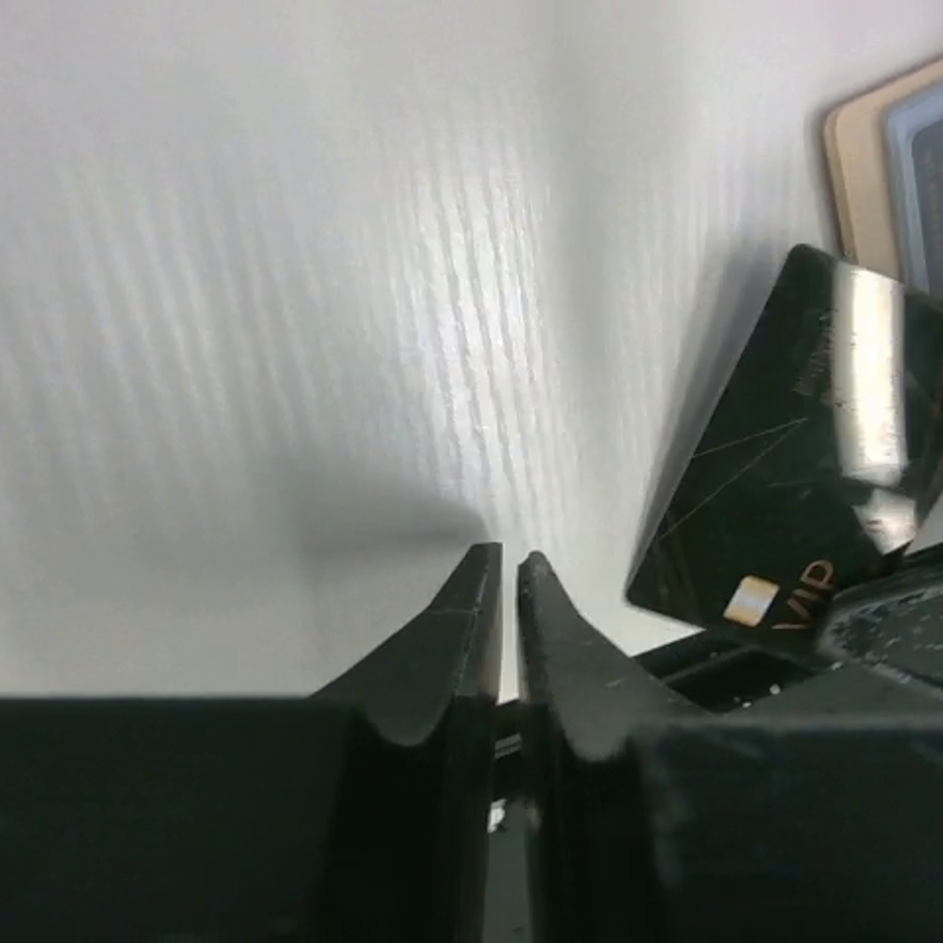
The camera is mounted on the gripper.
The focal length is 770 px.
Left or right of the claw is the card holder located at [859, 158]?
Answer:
The card holder located at [859, 158]? right.
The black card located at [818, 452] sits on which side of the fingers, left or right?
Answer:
Right!
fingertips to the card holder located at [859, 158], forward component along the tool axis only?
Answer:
About 0.077 meters.
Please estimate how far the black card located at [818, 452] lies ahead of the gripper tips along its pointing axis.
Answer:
Close to 0.028 meters.
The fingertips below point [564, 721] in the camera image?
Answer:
No.
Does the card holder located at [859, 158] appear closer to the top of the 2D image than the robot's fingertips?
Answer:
Yes.
